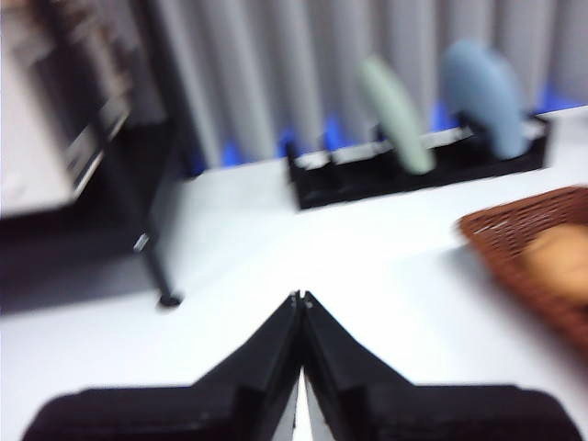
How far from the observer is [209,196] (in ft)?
2.291

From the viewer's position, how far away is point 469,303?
42.5 centimetres

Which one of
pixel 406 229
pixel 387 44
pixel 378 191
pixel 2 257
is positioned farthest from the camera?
pixel 387 44

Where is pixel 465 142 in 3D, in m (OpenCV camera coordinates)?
(0.281, -0.134, 0.716)

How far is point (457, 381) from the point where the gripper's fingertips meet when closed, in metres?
0.276

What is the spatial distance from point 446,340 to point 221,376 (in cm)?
35.1

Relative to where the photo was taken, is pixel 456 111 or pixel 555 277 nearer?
pixel 555 277

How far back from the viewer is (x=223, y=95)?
0.770 metres

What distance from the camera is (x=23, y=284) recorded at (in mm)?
543

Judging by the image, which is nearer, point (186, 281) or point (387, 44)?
point (186, 281)

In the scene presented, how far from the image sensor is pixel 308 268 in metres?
0.503

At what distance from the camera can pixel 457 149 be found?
0.700 meters

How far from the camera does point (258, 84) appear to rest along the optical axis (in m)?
0.741

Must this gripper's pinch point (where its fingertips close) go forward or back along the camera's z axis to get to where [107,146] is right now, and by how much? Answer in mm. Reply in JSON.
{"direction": "forward", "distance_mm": 235}

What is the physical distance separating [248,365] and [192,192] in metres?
0.660

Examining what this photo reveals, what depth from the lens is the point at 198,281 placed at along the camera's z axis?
0.505 meters

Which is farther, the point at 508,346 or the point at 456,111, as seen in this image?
the point at 456,111

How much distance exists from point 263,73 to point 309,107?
103mm

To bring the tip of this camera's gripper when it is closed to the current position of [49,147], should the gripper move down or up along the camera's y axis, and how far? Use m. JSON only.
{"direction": "up", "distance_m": 0.093}

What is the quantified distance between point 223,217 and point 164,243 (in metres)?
0.094

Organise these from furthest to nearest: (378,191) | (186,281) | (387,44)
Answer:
1. (387,44)
2. (378,191)
3. (186,281)

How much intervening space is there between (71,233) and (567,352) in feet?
1.523

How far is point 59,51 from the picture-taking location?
0.338 metres

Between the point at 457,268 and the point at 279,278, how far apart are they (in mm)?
203

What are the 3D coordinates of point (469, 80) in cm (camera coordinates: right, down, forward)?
(24.3, -20.2, 60.3)

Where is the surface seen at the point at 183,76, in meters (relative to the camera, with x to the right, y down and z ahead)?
(-0.202, -0.249, 0.721)

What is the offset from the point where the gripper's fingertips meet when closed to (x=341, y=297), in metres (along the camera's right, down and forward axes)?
(0.044, 0.056, 0.321)
